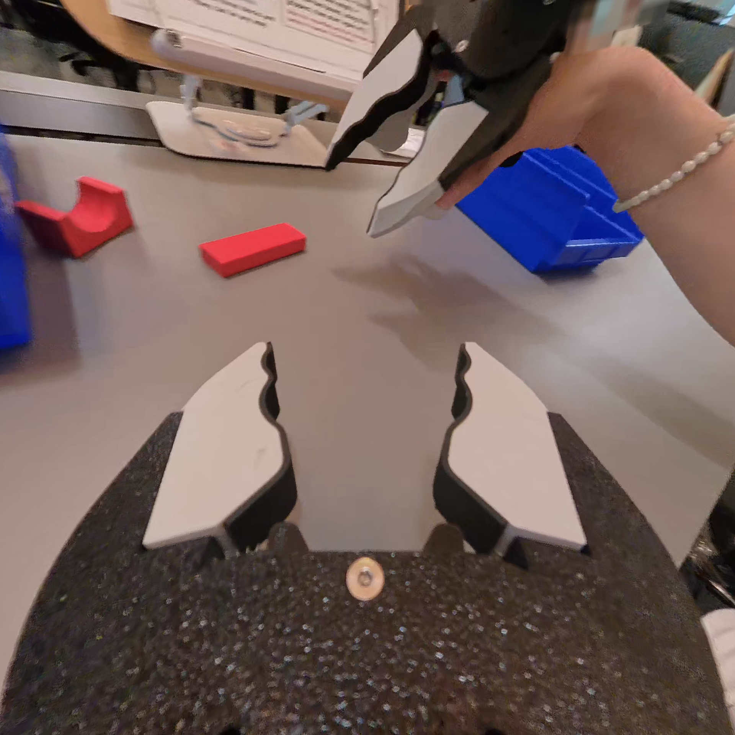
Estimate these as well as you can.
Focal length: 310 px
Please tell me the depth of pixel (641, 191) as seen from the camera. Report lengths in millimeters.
223 millimeters from the camera.

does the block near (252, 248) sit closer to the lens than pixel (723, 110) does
yes

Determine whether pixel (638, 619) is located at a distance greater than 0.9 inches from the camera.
yes

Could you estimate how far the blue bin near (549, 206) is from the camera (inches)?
Approximately 14.4 inches.

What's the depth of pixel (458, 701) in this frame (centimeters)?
Around 3.8 centimeters.

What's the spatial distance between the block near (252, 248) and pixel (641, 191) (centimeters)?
30.0 centimeters or so.

